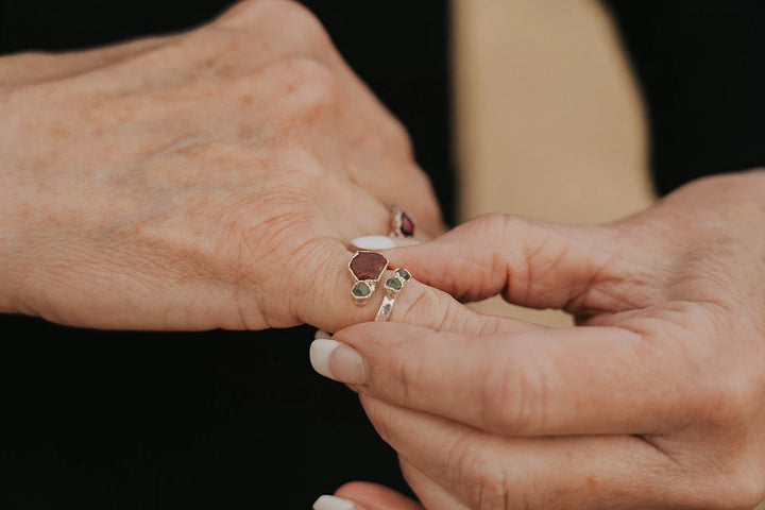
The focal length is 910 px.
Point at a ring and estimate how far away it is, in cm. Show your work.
Pixel: (366, 274)
Endpoints: (358, 304), (372, 252)
Size in pixels = sqrt((372 - 358)^2 + (304 - 252)^2) = 54 px
Real size: about 1.1 cm
Depth = focal length * real size / size in pixels = 910 * 1.1 / 54 = 18.5 cm
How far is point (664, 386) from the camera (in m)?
0.171
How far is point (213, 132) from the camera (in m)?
0.213
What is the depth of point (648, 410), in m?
0.171
